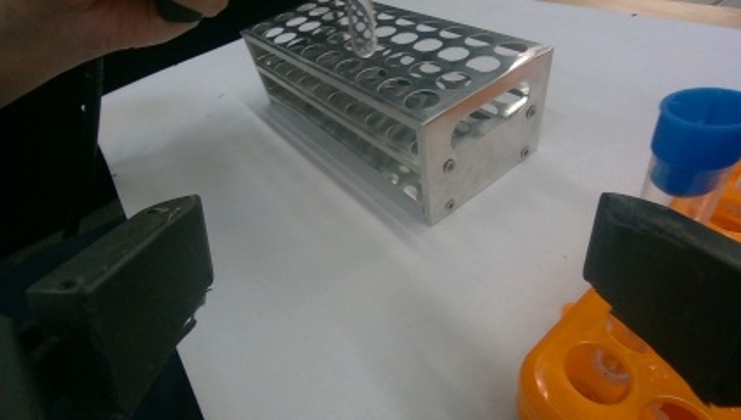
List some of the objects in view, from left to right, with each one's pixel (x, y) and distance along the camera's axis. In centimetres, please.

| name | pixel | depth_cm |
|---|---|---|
| metal test tube rack | [441, 109] | 19.0 |
| clear test tube | [696, 140] | 7.4 |

